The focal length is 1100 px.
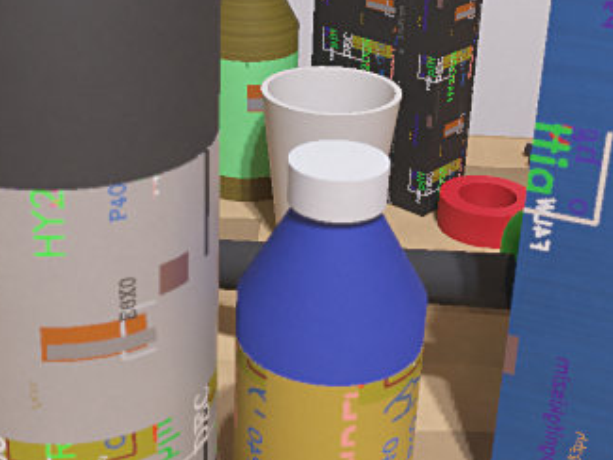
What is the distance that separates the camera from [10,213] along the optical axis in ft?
0.913

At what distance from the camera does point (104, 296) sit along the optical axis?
0.293 metres

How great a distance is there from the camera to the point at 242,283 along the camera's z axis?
1.111 feet

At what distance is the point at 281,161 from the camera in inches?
21.56

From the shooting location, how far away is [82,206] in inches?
10.98

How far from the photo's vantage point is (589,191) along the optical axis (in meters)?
0.349

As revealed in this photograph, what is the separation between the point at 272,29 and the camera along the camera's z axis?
0.584 metres
